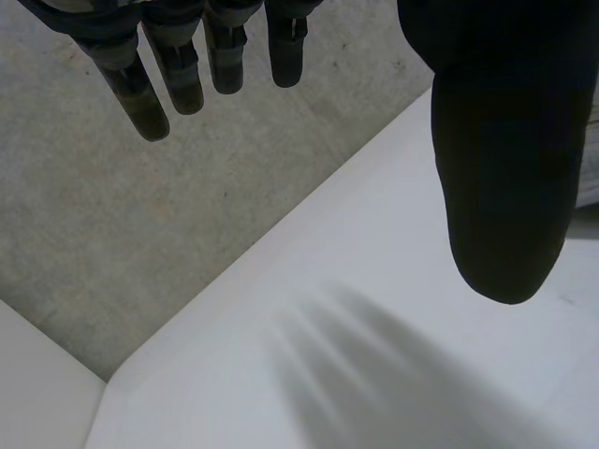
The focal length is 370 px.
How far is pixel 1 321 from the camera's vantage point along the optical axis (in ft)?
1.680

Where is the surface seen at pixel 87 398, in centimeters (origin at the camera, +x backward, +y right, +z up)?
(-52.9, -31.0, -24.8)

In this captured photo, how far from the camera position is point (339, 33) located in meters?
0.668

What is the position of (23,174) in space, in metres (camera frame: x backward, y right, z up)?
(-0.543, -0.412, 0.079)

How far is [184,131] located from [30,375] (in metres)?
0.409

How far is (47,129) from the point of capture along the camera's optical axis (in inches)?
21.43

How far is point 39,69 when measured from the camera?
53.2cm

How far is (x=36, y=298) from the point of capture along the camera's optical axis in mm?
570

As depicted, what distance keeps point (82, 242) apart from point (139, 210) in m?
0.099

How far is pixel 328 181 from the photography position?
26.37 inches

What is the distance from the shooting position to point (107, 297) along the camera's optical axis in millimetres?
601

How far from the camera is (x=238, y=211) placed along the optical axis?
0.651 meters

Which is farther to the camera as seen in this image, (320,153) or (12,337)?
(320,153)

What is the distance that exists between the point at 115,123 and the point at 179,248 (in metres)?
0.222

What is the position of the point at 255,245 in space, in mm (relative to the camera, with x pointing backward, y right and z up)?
(-651, -79, -32)

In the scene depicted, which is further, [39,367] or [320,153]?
[320,153]

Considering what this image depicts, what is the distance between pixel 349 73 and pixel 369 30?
0.298 ft

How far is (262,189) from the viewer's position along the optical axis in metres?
0.660

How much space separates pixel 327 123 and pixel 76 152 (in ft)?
1.377

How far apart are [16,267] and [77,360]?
172 millimetres
